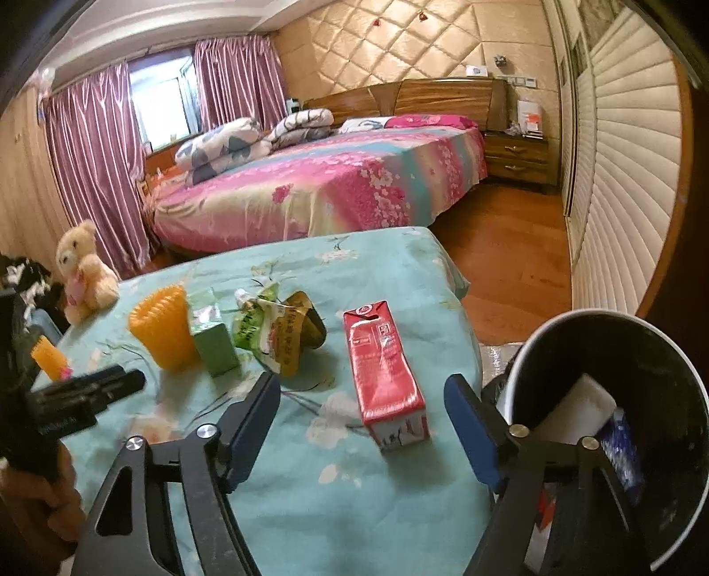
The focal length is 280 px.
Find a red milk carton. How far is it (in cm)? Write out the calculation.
Location: (385, 373)
Edge pixels: (354, 384), (410, 368)
Apparent size = sqrt((410 - 354)^2 + (384 - 368)^2) = 58 px
Physical size ≈ 3.0 cm
Distance = focal length * physical size / apparent size = 280 * 3.0 / 58 = 14.5 cm
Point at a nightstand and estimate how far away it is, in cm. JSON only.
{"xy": [518, 162], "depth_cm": 160.3}
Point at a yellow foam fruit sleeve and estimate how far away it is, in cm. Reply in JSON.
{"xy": [163, 328], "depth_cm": 20.1}
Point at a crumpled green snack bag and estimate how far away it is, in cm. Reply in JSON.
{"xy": [276, 328], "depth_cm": 19.7}
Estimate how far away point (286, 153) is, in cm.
137.8
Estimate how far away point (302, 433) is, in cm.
16.8
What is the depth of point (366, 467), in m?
0.144
